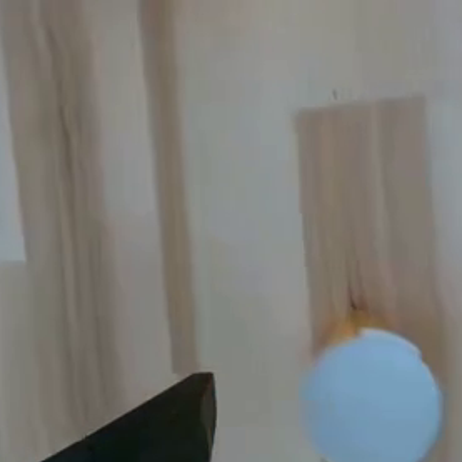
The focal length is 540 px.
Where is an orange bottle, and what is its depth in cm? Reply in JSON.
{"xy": [372, 401], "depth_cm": 9.9}
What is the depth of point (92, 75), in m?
0.161
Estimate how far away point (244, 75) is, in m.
0.157
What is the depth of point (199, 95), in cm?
15.9
